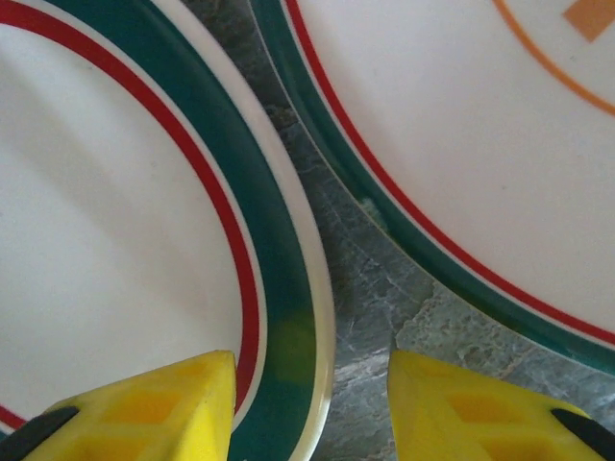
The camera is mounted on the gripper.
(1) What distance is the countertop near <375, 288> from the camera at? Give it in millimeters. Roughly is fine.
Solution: 91 mm
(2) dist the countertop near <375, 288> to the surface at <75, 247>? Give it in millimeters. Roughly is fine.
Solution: 84 mm
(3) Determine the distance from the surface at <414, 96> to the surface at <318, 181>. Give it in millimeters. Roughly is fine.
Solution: 29 mm
